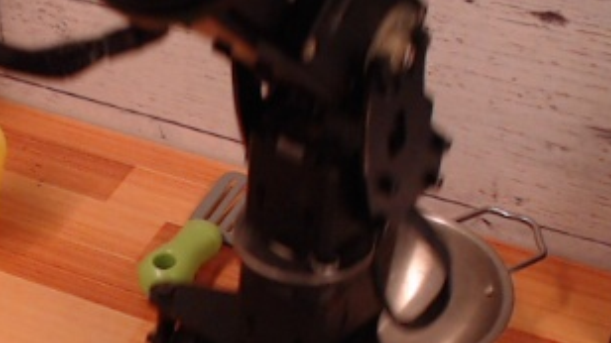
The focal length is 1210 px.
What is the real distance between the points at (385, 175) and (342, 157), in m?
0.013
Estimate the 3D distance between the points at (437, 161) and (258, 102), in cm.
5.3
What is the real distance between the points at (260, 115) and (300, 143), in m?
0.024
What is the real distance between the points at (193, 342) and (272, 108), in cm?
8.7
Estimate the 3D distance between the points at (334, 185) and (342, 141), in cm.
1.2
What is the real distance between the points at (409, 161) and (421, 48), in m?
0.035
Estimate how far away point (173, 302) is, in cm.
38.7
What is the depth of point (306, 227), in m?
0.324
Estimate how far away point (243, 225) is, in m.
0.343
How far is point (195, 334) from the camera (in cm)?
39.2
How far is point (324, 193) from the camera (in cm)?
31.3
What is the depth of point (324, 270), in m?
0.328
